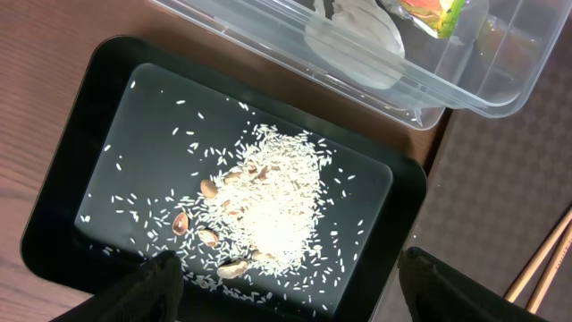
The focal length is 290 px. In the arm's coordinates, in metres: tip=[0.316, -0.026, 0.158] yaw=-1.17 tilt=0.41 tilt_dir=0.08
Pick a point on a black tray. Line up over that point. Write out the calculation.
Black tray: at (63, 255)
Going straight down, the gripper lands at: (261, 186)
Error right in the image ≈ -0.161 m
Error up in the image ≈ -0.055 m
Image right, in the arm's axes = (cos(yaw), sin(yaw)) = (cos(-1.17), sin(-1.17)) = (0.390, -0.921)
Image up, in the arm's axes = (-sin(yaw), cos(yaw)) = (0.921, 0.390)
Move = error right · image right + error up · image up = -0.161 · (0.390, -0.921) + (-0.055) · (0.921, 0.390) = (-0.113, 0.127) m
Goal = tip + move = (0.316, -0.026) + (-0.113, 0.127) = (0.203, 0.101) m
Distance to move = √((-0.113)² + 0.127²) = 0.170 m
Lined up before moving (within 0.02 m)? 0.170 ≥ 0.02, so no
